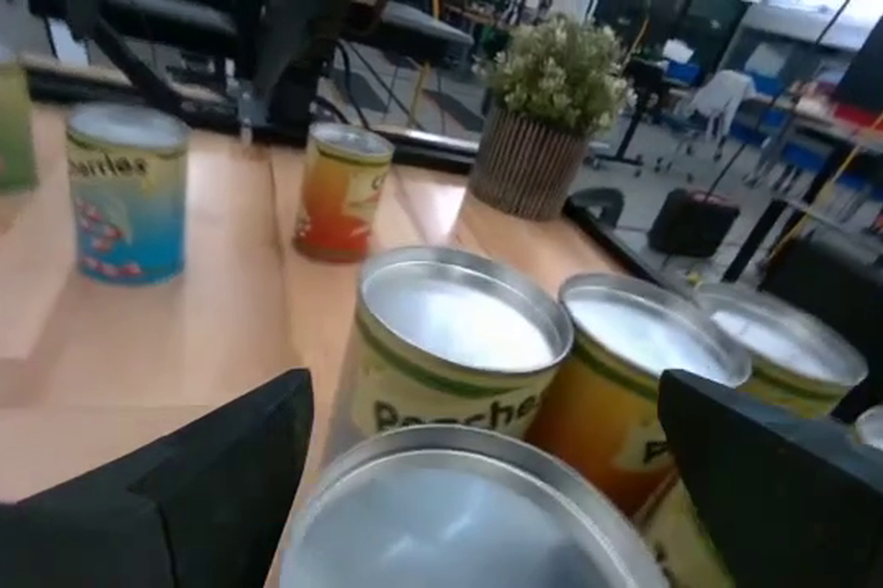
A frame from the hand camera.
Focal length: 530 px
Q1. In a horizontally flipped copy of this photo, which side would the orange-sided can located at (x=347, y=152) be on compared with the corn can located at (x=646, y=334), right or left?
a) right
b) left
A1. a) right

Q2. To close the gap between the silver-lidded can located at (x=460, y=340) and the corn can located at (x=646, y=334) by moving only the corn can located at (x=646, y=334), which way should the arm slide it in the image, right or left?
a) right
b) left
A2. b) left

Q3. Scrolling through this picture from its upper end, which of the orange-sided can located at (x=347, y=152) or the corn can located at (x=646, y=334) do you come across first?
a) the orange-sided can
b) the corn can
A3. a) the orange-sided can

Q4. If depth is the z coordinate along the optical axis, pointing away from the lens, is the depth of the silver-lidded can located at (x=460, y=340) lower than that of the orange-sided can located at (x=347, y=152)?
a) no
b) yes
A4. b) yes

